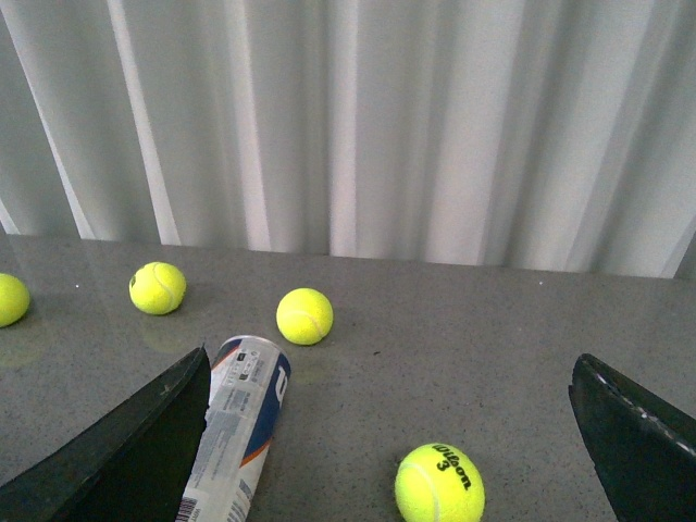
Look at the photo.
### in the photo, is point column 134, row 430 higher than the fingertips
No.

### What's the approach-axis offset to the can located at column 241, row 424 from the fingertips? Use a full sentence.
Along the tool axis, the can located at column 241, row 424 sits beyond the tool tip by 153 millimetres.

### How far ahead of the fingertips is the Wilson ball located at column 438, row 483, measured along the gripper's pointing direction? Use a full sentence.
Counting only the direction the gripper points, the Wilson ball located at column 438, row 483 is ahead of the jaw tips by 107 millimetres.

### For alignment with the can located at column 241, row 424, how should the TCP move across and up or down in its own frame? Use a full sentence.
The sideways and vertical offset from the gripper's axis to the can located at column 241, row 424 is 91 millimetres to the left and 206 millimetres down.

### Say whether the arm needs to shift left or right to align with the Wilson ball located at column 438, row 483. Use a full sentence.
With the gripper as reference, the Wilson ball located at column 438, row 483 sits to the right.

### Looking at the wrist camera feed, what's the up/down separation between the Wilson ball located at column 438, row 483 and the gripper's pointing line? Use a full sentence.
In the gripper frame, the vertical correction needed to align with the Wilson ball located at column 438, row 483 is 209 millimetres down.

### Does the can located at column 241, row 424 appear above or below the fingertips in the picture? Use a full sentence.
The can located at column 241, row 424 appears below the fingertips in the picture.

